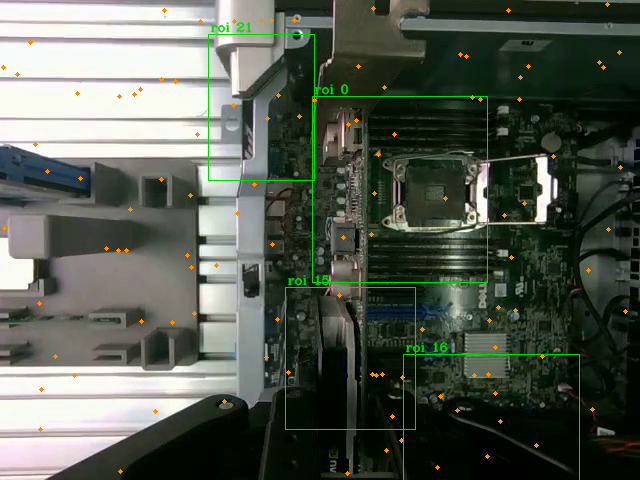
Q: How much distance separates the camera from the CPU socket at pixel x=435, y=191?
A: Its depth is about 38.2 cm.
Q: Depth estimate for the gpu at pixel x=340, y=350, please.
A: About 12.2 cm from the camera.
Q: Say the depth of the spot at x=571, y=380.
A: Approximately 39.3 cm.
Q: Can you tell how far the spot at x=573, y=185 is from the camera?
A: The camera is 38.7 cm from the spot at x=573, y=185.
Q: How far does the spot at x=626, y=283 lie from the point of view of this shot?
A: Looks like 40.1 cm.
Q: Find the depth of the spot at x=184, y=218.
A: Looks like 39.7 cm.
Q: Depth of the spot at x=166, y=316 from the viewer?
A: 39.9 cm, roughly.
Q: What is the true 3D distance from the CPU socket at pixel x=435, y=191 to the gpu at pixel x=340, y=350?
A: 29.3 cm
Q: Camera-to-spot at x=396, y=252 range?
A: Somewhere near 38.4 cm.
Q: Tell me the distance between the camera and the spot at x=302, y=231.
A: Around 38.0 cm.
